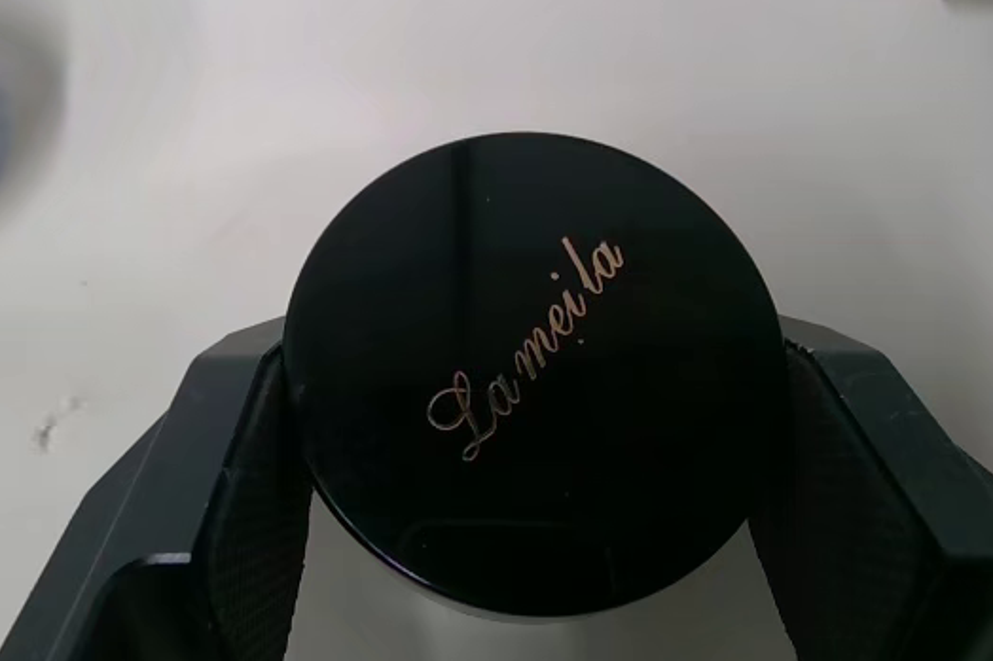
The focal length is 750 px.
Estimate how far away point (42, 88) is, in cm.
13.8
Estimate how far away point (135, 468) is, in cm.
6.2
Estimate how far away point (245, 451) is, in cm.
6.4
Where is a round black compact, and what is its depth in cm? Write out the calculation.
Position in the image: (533, 349)
Opposite edges: (299, 421), (778, 325)
Size in the image = sqrt((778 - 299)**2 + (421 - 325)**2) = 489 px
Physical size ~ 5.0 cm
Distance from the camera = focal length * physical size / size in the image = 750 * 5.0 / 489 = 7.7 cm
